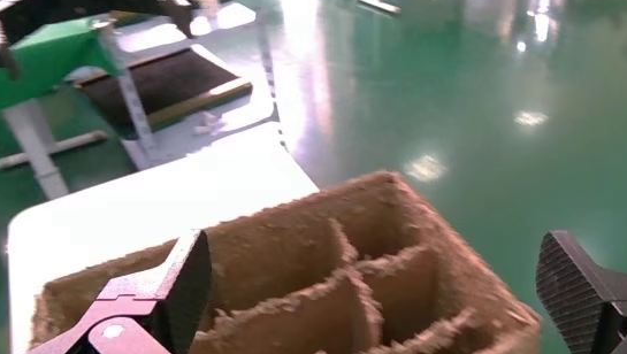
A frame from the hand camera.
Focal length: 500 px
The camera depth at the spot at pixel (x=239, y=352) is 20 in.
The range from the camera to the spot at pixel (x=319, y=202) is 23 in.
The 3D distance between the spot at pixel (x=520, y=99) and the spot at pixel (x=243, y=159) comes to 77 in.
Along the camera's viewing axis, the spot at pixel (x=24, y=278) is 37 in out.
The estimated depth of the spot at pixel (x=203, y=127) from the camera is 74 in.
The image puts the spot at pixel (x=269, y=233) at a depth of 22 in.
